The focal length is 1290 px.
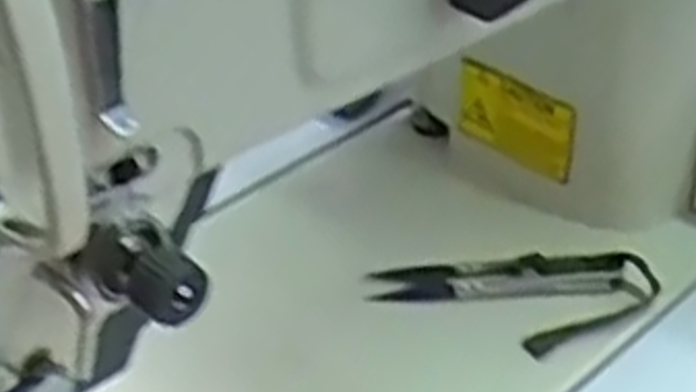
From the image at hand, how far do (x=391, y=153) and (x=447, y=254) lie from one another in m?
0.08

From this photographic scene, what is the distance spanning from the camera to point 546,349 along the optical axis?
1.569ft

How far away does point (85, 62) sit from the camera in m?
0.31

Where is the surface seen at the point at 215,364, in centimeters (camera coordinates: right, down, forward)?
(-4.8, 6.2, 48.2)

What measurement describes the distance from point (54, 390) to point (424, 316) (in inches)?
6.83

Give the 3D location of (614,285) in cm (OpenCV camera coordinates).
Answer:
(10.6, 3.6, 50.9)

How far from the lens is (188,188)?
1.149ft

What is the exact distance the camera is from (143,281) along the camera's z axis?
0.32 meters

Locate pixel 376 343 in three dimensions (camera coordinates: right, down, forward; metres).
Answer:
(0.011, 0.056, 0.494)

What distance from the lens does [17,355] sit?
345 millimetres

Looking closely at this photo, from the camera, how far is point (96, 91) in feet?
1.02

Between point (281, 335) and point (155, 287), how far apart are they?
0.18 m

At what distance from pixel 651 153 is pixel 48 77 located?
1.073ft

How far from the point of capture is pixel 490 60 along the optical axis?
1.793ft

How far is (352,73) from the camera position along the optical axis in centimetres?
35.8

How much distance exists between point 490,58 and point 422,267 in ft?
0.31

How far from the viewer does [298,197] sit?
22.54 inches

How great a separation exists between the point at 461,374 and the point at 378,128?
6.68 inches
